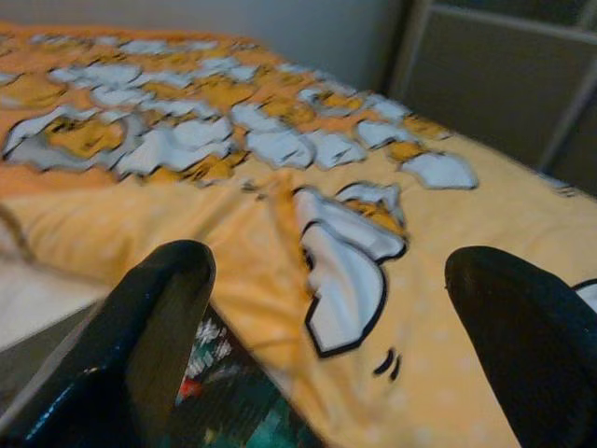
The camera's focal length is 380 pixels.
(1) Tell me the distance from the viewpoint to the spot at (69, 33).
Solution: Around 933 mm.
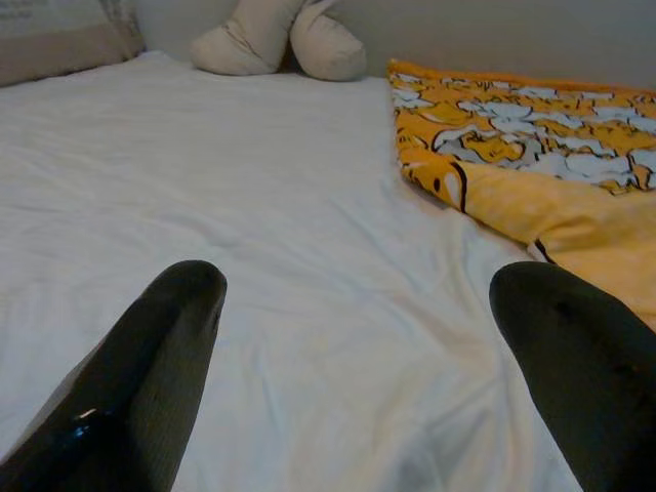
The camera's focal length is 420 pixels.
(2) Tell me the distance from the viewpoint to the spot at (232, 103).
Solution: Around 860 mm.
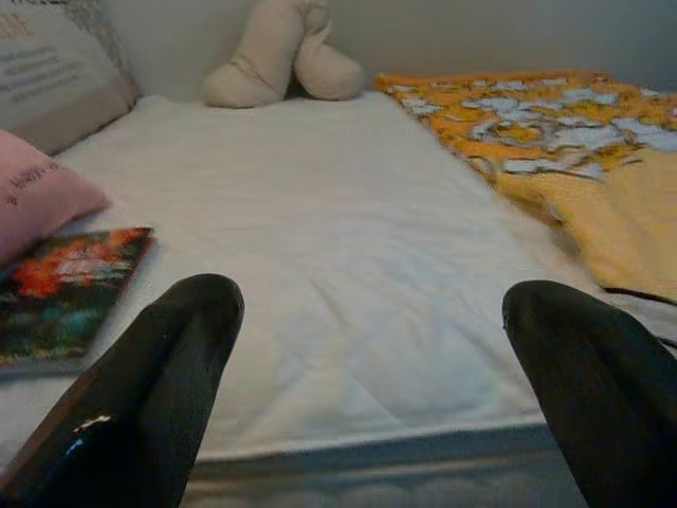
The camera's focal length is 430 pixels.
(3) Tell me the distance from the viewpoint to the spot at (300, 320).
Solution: Around 423 mm.
